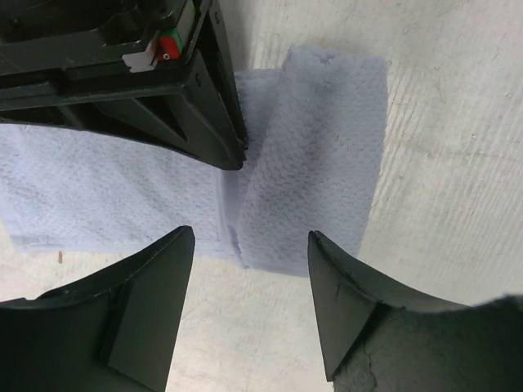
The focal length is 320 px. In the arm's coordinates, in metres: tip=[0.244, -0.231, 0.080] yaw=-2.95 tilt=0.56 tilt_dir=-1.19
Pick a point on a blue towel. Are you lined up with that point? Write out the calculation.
Blue towel: at (327, 147)
Where the gripper would land: (260, 205)
Offset right in the image ~ 0.035 m
Offset up in the image ~ 0.035 m
Image right, in the arm's axes = (cos(yaw), sin(yaw)) = (cos(-2.95), sin(-2.95)) = (-0.982, -0.190)
Image up, in the arm's axes = (-sin(yaw), cos(yaw)) = (0.190, -0.982)
Move = offset right * image right + offset up * image up = 0.035 * (-0.982, -0.190) + 0.035 * (0.190, -0.982) = (-0.028, -0.041) m
Target = tip + move = (0.244, -0.231) + (-0.028, -0.041) = (0.216, -0.272) m
Length of the move = sqrt((-0.028)**2 + (-0.041)**2) = 0.050 m
Lined up (within 0.02 m)? 0.050 >= 0.02, so no
